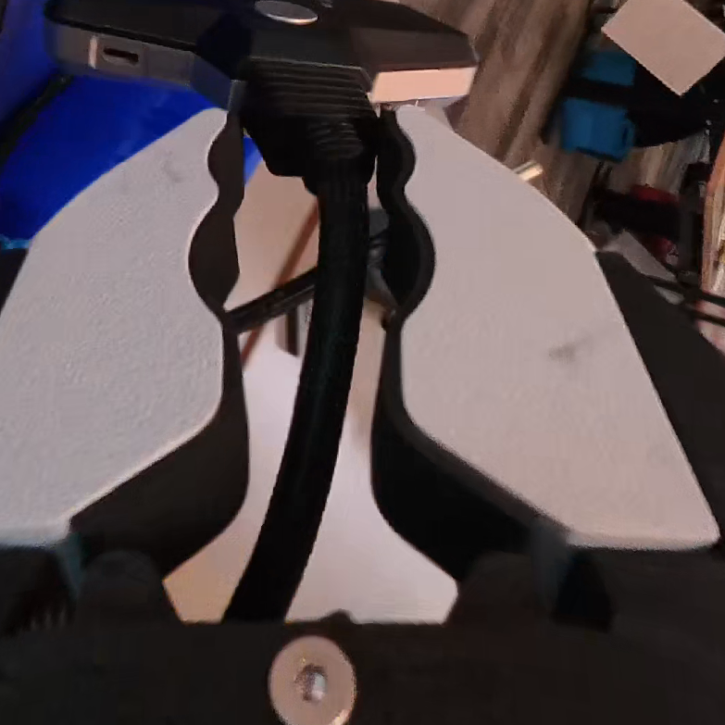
Prompt: is the spot at (495, 77) behind the spot at (518, 406) depth-wise
Return a boolean.
Response: True

Prompt: For this image, determine the depth of the spot at (149, 303). Report lengths in centimeters. Number only.
Response: 8.5

Prompt: Tell me how far into the scene the spot at (411, 427) sits, measured from the camera. Report lengths in centimeters. Number only.
Response: 7.6

Prompt: what depth is the spot at (559, 300) at
Report lengths in centimeters. Number only.
Response: 8.9

Prompt: What's the depth of the spot at (391, 422) in this frame, in centimeters? Number only.
Response: 7.7

Prompt: Distance from the spot at (518, 406) to the spot at (411, 427), in centimeters? Number only.
Response: 1.1

Prompt: Could you estimate how far the spot at (122, 434) is from the camera, in centimeters? Number only.
Response: 7.4

